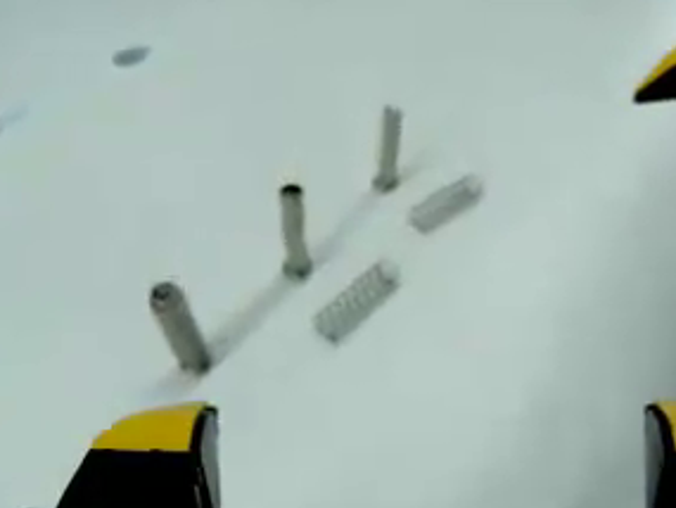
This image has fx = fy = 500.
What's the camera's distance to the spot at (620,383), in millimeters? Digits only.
223
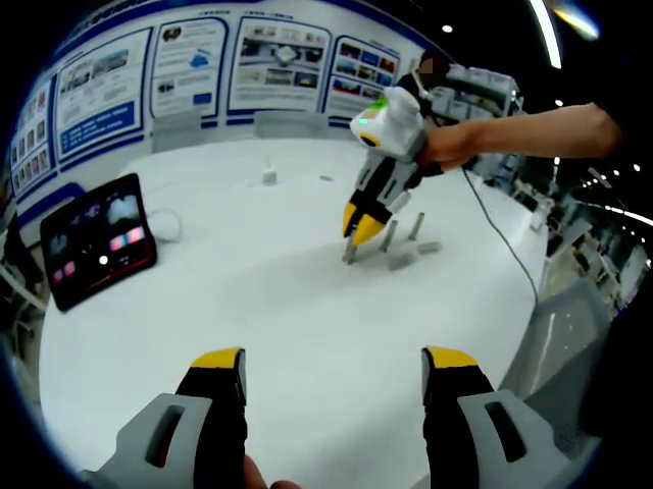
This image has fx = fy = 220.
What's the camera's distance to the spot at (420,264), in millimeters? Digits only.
347
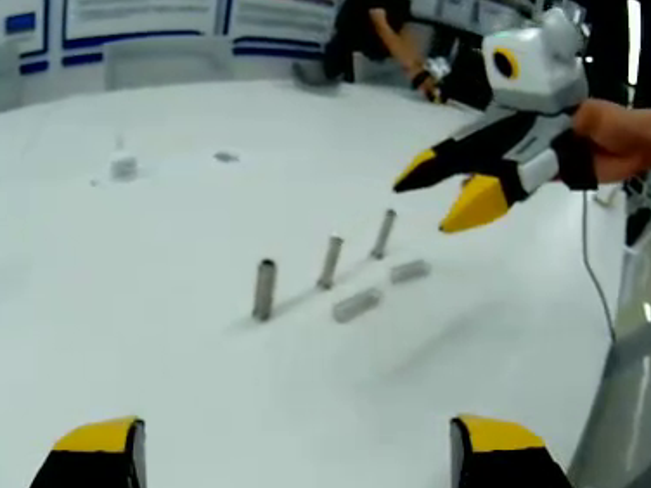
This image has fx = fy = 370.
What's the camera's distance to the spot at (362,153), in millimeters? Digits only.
693
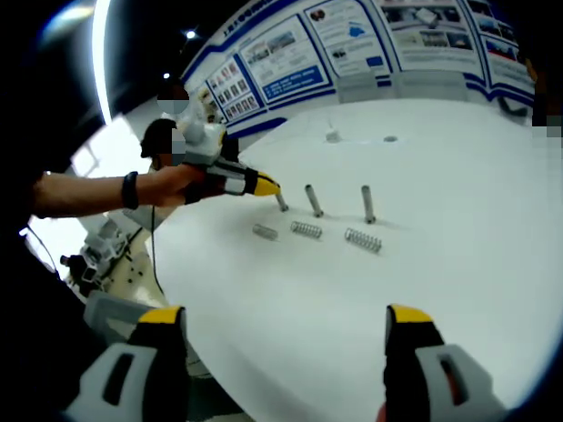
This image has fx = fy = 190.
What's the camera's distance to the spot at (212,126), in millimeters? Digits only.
260
